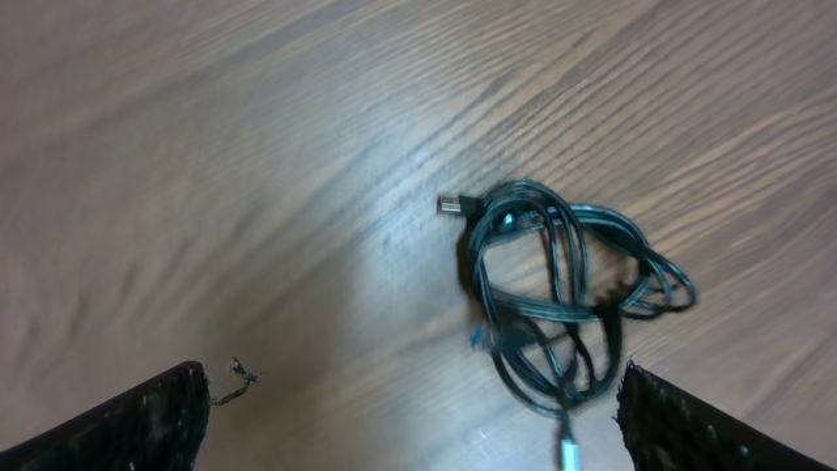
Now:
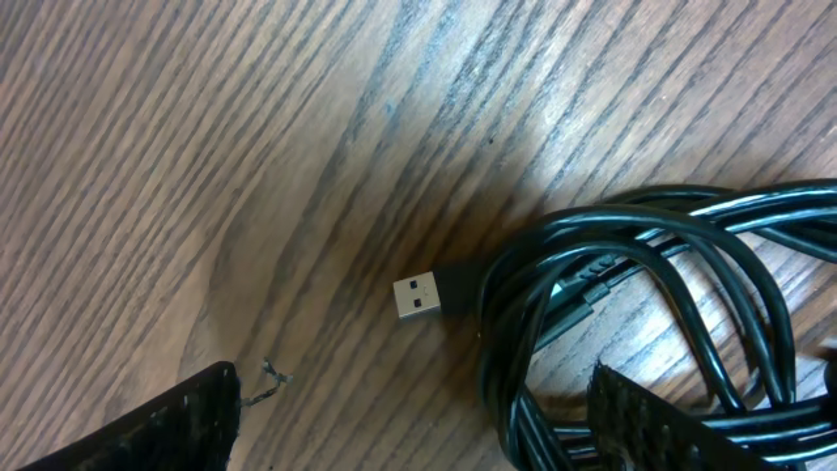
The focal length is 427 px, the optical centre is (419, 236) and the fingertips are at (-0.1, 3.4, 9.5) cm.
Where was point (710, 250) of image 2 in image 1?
[569, 227]
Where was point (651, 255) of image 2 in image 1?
[549, 218]
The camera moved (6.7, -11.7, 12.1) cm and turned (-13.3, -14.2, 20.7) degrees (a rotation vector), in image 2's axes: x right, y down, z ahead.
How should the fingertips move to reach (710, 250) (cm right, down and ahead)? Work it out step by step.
Same point in image 1: (569, 227)
Lens distortion: small
Corrected for the turn = (569, 227) rotated by (13.3, 14.2, -20.7) degrees = (676, 34)
Parallax in y = 34 − 250 = -216 px
Pixels from centre = 34 − 236 = -202 px
Depth = (focal length × move down − pixels from centre × move ahead) ÷ parallax = (427 × (-11.7) − (-202) × 12.1) ÷ (-216) = (-4995.9 − (-2444.2)) ÷ (-216) = -2551.7 ÷ (-216) = 11.8 cm
Right of the camera = (x − centre x) × depth ÷ focal length = (710 − 419) × 11.8 ÷ 427 = 8.0 cm
Down from the camera = (y − centre y) × depth ÷ focal length = (250 − 236) × 11.8 ÷ 427 = 0.4 cm
From the fingertips = (right, down, depth) − fingertips = (8.0, 0.4, 11.8) − (-0.1, 3.4, 9.5) = (8.1, -3.0, 2.3) cm
Between the fingers? no
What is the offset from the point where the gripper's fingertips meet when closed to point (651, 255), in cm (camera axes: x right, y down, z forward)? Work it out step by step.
Same point in image 1: (549, 218)
Lens distortion: small
Corrected for the turn = (549, 218) rotated by (13.3, 14.2, -20.7) degrees = (648, 34)
Parallax in y = 34 − 255 = -221 px
Pixels from centre = 34 − 236 = -202 px
Depth = (focal length × move down − pixels from centre × move ahead) ÷ parallax = (427 × (-11.7) − (-202) × 12.1) ÷ (-221) = (-4995.9 − (-2444.2)) ÷ (-221) = -2551.7 ÷ (-221) = 11.5 cm
Right of the camera = (x − centre x) × depth ÷ focal length = (651 − 419) × 11.5 ÷ 427 = 6.2 cm
Down from the camera = (y − centre y) × depth ÷ focal length = (255 − 236) × 11.5 ÷ 427 = 0.5 cm
From the fingertips = (right, down, depth) − fingertips = (6.2, 0.5, 11.5) − (-0.1, 3.4, 9.5) = (6.3, -2.9, 2.0) cm
Between the fingers? no
